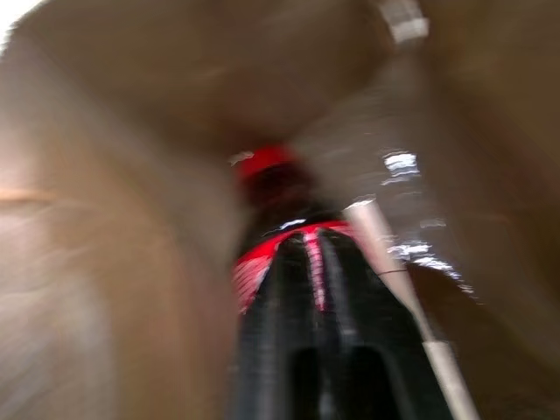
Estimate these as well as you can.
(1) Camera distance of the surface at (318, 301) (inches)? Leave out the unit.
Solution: 2.8
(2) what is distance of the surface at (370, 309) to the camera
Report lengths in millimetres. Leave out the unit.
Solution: 64
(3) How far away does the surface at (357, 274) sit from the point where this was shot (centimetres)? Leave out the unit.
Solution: 7.1
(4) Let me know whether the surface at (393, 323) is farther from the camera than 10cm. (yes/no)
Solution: no
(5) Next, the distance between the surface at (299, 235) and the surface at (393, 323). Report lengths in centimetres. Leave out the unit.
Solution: 3.8
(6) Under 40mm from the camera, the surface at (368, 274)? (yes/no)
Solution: no
